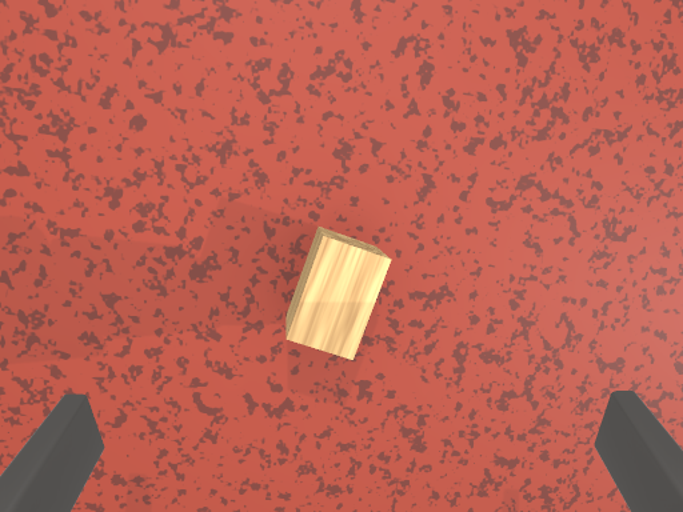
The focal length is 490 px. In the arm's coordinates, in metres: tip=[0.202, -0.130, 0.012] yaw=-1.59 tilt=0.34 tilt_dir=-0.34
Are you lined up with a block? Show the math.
Block: pixel (335, 294)
Going straight down, the gripper lands at: (331, 349)
Offset right in the picture ~ 0.000 m
Offset up in the picture ~ 0.022 m
Picture right, in the arm's axes = (cos(yaw), sin(yaw)) = (cos(-1.59), sin(-1.59)) = (-0.019, -1.000)
Picture up, in the arm's axes = (-sin(yaw), cos(yaw)) = (1.000, -0.019)
Move = offset right * picture right + offset up * picture up = 0.000 * (-0.019, -1.000) + 0.022 * (1.000, -0.019) = (0.022, 0.000) m
New position = tip + move = (0.202, -0.130) + (0.022, 0.000) = (0.224, -0.130) m
Length of the move = sqrt(0.022**2 + 0.000**2) = 0.022 m
Lined up (within 0.02 m)? 0.022 >= 0.02, so no
